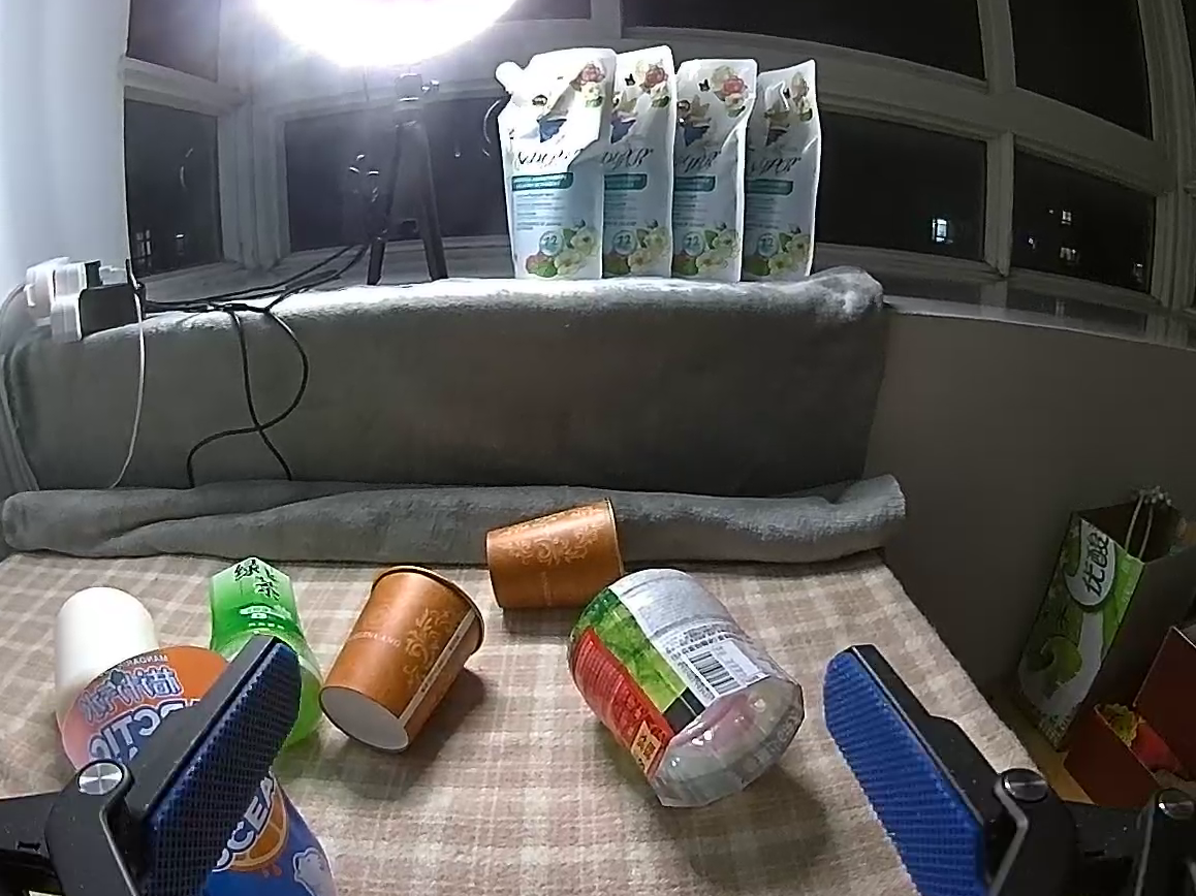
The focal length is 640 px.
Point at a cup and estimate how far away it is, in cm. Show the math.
Pixel: (418, 626)
Endpoints: (350, 633), (452, 684)
Size in pixels = sqrt((452 - 350)^2 + (684 - 633)^2) = 114 px
Physical size ≈ 5.8 cm
Distance from the camera = focal length * physical size / size in pixels = 640 * 5.8 / 114 = 32.6 cm
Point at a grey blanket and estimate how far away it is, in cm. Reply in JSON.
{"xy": [286, 523], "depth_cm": 46.1}
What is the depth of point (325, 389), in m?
0.467
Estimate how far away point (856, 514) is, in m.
0.431
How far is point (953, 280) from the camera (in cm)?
113.5
